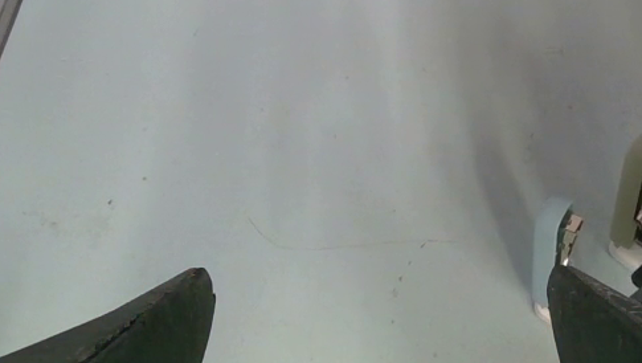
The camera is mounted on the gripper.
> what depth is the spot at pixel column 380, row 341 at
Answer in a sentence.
Relative to the camera, the spot at pixel column 380, row 341 sits at a depth of 40.7 centimetres.
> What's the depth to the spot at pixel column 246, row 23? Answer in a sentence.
The distance from the camera to the spot at pixel column 246, row 23 is 57.4 centimetres.
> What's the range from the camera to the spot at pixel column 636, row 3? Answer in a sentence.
The camera sees the spot at pixel column 636, row 3 at a depth of 60.8 centimetres.
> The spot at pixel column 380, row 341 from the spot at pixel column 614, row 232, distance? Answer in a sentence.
The distance of the spot at pixel column 380, row 341 from the spot at pixel column 614, row 232 is about 20.4 centimetres.
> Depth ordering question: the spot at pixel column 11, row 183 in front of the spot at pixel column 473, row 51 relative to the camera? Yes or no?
Yes
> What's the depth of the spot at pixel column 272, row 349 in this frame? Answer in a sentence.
The picture puts the spot at pixel column 272, row 349 at a depth of 40.6 centimetres.
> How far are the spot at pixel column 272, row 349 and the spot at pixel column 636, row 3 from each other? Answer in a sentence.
Taking depth into account, the spot at pixel column 272, row 349 and the spot at pixel column 636, row 3 are 54.1 centimetres apart.
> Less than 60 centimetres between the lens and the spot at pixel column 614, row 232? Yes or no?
Yes
